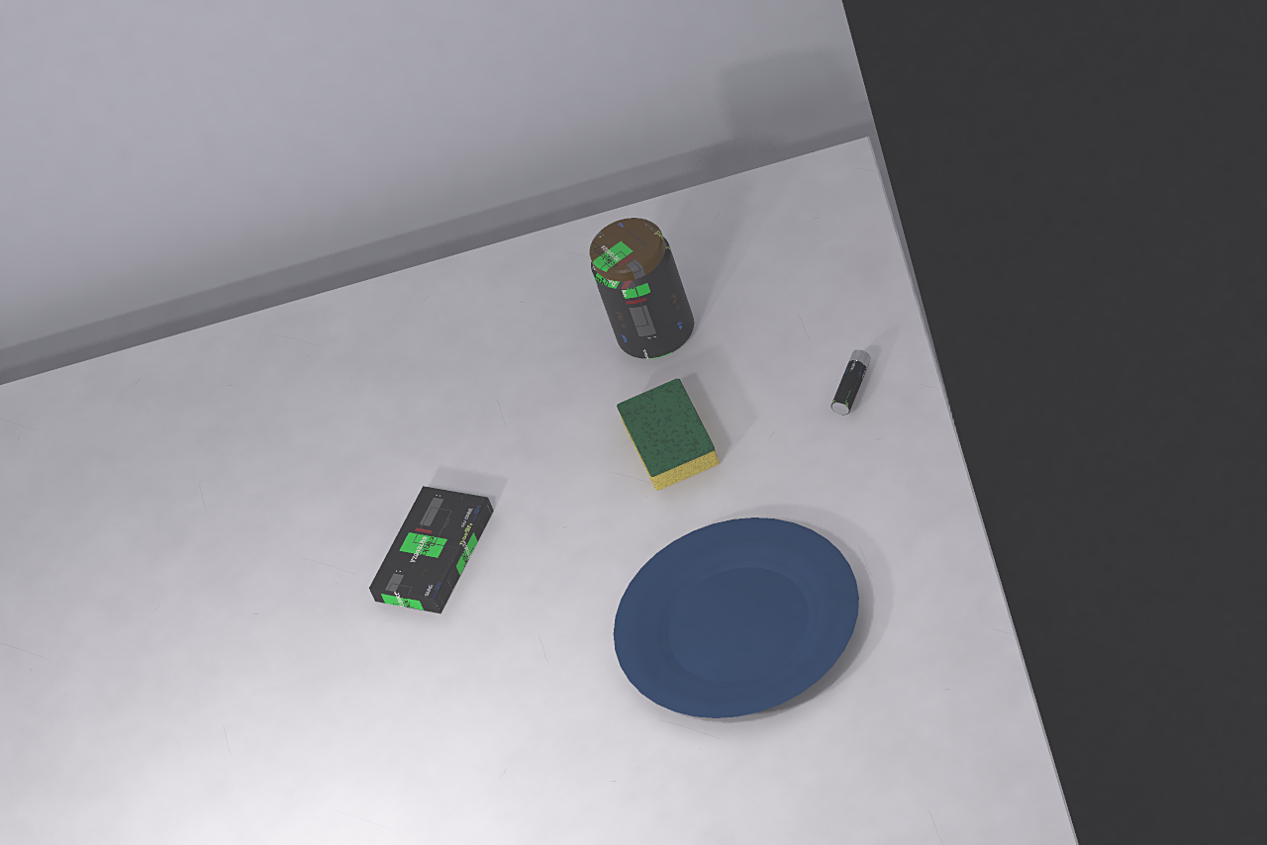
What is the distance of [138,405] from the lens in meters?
3.607

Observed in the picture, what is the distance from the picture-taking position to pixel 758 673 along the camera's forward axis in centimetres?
320.2

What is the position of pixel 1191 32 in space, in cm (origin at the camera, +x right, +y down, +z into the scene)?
(70.6, -49.4, 465.5)

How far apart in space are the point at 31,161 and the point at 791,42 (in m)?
0.752

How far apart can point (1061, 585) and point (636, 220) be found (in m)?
0.926

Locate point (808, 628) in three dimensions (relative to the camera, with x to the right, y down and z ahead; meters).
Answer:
(0.153, 0.181, 3.221)

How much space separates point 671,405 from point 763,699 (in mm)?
352

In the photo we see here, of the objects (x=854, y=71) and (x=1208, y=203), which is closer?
(x=854, y=71)

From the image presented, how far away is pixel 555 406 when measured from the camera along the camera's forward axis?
347.3cm

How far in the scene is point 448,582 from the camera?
334.3 cm

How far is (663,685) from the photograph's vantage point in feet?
10.525

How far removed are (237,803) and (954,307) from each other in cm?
148.2

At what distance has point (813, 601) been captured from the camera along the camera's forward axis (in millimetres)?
3238

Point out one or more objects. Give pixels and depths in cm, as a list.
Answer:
- battery (850, 382): 338.0 cm
- plate (735, 617): 324.9 cm

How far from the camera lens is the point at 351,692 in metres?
3.304

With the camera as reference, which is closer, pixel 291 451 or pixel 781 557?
pixel 781 557

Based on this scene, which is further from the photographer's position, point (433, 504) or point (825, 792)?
point (433, 504)

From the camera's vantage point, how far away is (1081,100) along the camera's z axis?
181.98 inches
